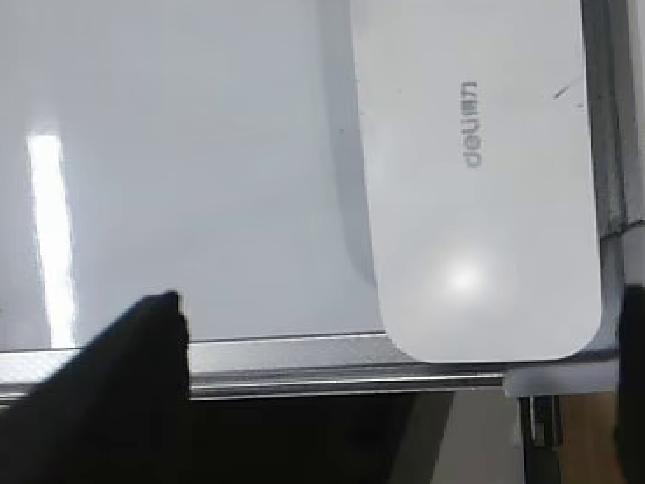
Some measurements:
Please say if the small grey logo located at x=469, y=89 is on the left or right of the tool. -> right
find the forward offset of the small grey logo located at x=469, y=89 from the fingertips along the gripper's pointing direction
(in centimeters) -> 13.8
